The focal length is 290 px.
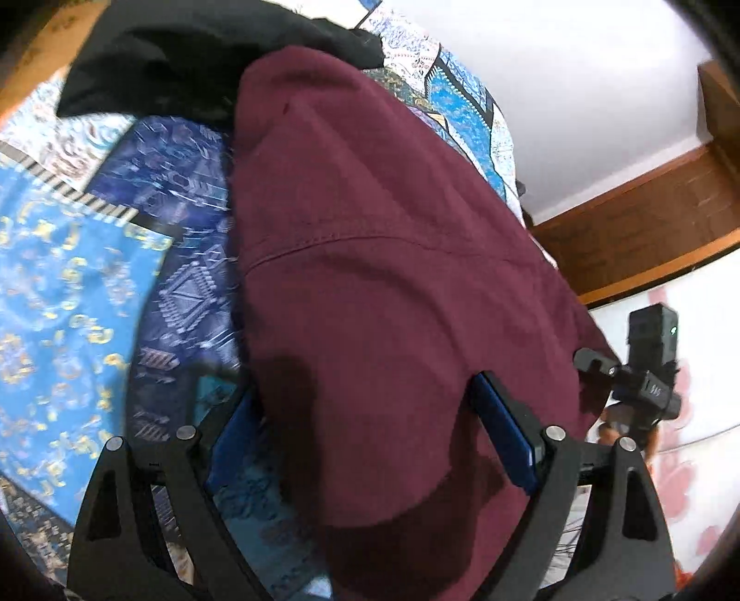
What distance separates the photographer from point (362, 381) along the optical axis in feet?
0.303

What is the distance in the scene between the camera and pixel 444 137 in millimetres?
278

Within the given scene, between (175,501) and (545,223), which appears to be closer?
(175,501)

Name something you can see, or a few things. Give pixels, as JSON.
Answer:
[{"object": "black garment", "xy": [185, 51]}, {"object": "patterned bedspread", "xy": [70, 287]}, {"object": "large maroon garment", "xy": [379, 259]}]

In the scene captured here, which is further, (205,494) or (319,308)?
(319,308)

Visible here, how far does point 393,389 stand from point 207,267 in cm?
11.0

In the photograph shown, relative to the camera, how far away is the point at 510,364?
13.0cm

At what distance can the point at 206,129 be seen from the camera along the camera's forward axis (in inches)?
5.86

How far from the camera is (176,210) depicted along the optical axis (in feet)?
0.443

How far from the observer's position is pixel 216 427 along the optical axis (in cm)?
7.0

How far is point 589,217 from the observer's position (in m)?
1.584

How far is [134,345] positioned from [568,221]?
2.410 metres

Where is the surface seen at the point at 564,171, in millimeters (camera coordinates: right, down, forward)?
(1372, -905, 1510)

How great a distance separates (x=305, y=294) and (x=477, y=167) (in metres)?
0.351

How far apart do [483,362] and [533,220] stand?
2.451 m

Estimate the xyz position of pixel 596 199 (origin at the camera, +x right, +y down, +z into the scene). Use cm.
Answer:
(171.2, -75.1, 153.8)

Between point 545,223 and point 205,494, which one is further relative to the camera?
point 545,223

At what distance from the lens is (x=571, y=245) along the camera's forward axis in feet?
5.545
